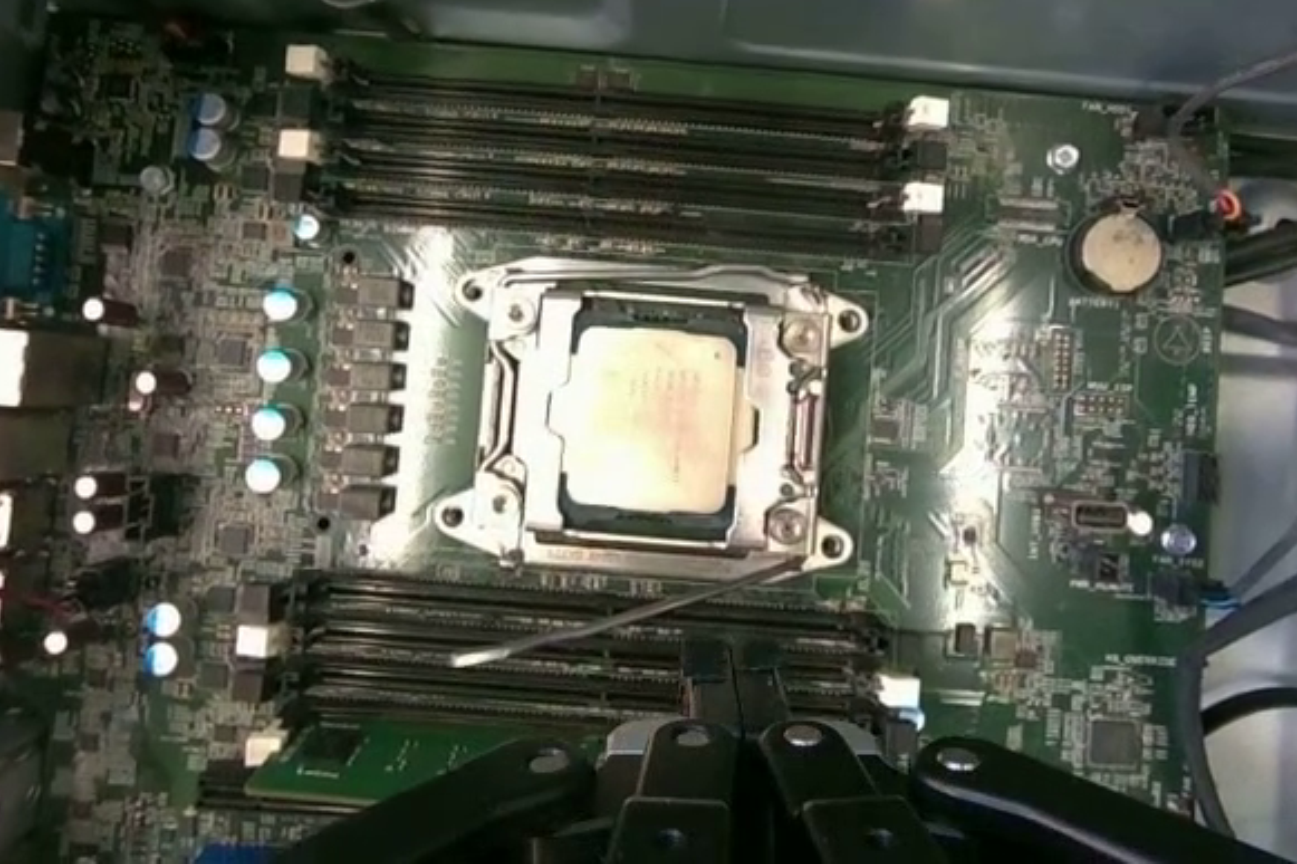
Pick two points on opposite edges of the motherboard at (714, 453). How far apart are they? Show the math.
Actual size ≈ 28.4 cm
Opposite edges: (69, 439), (1216, 465)
Size in pixels = √((1216 − 69)² + (465 − 439)²) = 1147 px
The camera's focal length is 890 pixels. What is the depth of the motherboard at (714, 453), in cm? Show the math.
Distance from the camera = focal length × actual size / size in pixels = 890 × 28.4 / 1147 = 22.0 cm
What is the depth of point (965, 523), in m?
0.220
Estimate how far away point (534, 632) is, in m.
0.215
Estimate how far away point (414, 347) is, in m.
0.219
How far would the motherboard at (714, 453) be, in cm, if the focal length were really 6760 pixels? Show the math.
Distance from the camera = focal length × actual size / size in pixels = 6760 × 28.4 / 1147 = 167.4 cm
